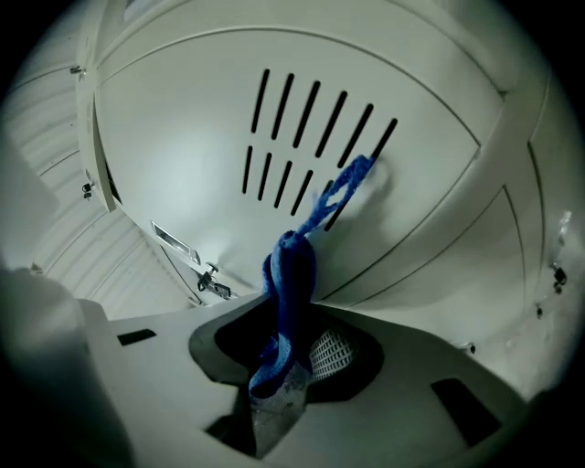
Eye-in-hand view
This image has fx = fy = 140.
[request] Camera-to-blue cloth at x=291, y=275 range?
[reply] The blue cloth at x=291, y=275 sits about 8.7 centimeters away.
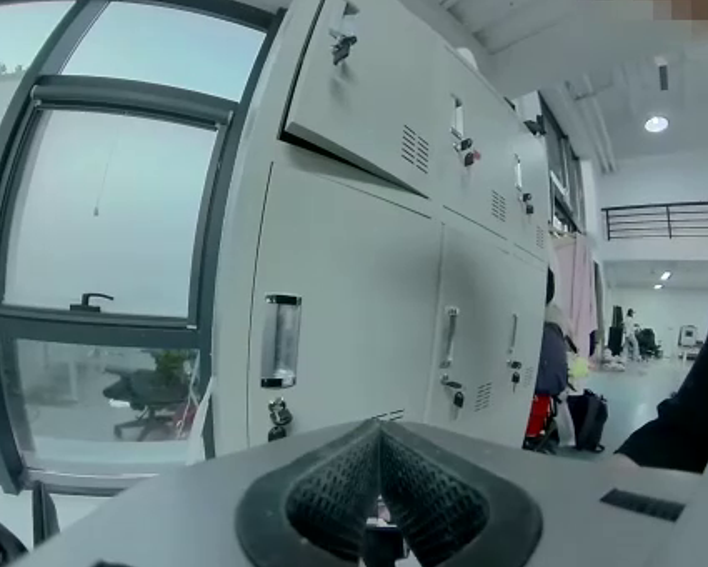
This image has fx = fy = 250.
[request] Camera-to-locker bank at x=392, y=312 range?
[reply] The locker bank at x=392, y=312 sits about 35.9 centimeters away.
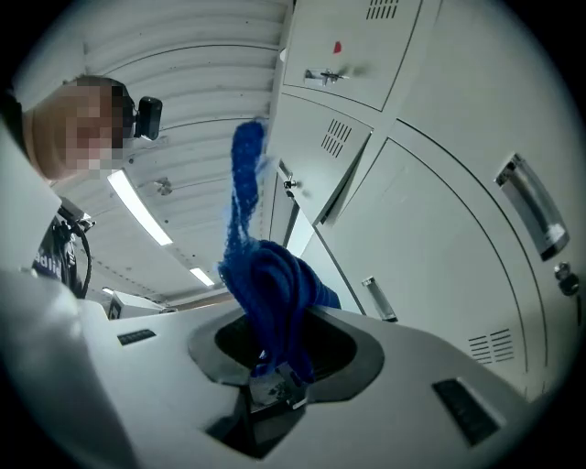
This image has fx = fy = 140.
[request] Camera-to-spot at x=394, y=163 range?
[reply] The spot at x=394, y=163 sits about 16.7 centimeters away.
